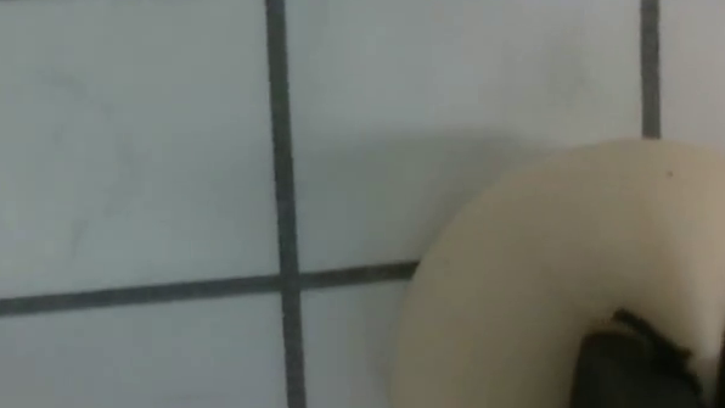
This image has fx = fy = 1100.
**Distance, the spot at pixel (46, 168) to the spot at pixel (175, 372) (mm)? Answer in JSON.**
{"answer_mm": 32}

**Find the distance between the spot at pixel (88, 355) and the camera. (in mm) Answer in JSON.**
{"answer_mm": 142}

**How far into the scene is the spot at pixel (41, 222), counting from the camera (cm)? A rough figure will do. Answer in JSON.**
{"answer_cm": 14}

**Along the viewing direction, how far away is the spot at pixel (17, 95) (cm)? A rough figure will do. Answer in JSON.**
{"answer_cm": 13}

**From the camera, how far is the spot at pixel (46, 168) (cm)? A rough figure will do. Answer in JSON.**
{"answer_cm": 14}

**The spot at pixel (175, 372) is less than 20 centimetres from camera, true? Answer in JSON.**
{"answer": true}

